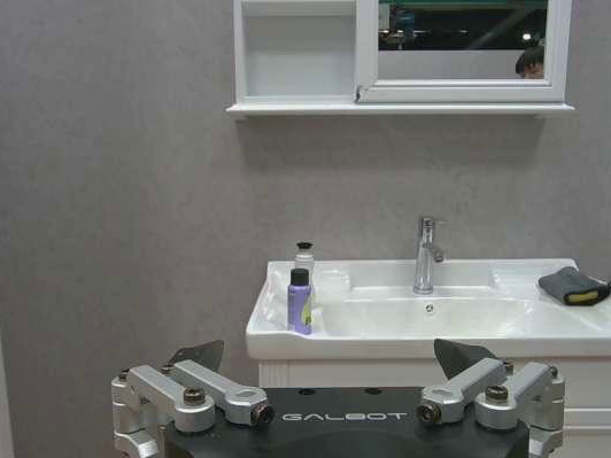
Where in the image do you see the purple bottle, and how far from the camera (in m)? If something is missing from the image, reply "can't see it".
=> [301, 303], 0.806 meters
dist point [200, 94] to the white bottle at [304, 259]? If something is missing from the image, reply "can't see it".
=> Looks like 0.475 meters.
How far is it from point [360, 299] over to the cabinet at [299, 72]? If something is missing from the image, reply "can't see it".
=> Close to 0.536 meters.
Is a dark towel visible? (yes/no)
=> yes
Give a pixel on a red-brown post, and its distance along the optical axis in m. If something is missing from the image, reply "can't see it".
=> can't see it
